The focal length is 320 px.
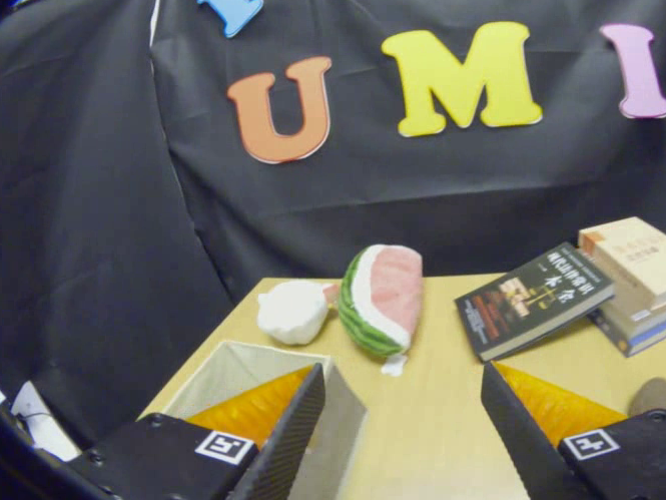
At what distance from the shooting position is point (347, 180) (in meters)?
0.835

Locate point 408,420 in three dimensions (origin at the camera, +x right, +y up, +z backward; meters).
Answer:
(0.094, -0.298, -0.415)

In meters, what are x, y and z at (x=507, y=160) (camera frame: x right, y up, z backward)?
(0.404, 0.242, -0.654)

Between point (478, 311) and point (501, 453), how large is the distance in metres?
0.307

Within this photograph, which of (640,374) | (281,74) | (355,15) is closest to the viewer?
(640,374)

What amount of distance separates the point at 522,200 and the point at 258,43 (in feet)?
2.975

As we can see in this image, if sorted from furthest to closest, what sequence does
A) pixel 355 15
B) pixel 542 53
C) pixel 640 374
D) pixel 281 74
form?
pixel 281 74 > pixel 355 15 > pixel 542 53 > pixel 640 374

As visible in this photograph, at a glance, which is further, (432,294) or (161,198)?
(161,198)

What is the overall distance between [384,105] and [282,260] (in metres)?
0.618

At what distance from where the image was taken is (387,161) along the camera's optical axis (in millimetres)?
771

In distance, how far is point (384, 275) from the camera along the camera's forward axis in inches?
23.11

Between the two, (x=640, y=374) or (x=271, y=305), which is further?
(x=271, y=305)

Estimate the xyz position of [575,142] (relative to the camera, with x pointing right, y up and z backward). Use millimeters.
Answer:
(556, 289, -558)

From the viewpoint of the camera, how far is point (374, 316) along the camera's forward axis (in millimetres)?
523

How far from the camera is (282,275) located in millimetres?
1077

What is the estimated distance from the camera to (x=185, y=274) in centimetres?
105.4

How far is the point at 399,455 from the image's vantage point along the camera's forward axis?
0.356 m

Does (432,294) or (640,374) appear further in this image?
(432,294)

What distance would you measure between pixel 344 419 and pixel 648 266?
1.848 ft

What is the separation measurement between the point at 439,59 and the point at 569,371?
79.5 cm

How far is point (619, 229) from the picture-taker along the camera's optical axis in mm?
462

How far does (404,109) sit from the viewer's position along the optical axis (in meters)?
0.697

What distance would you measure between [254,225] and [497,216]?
71.4 cm
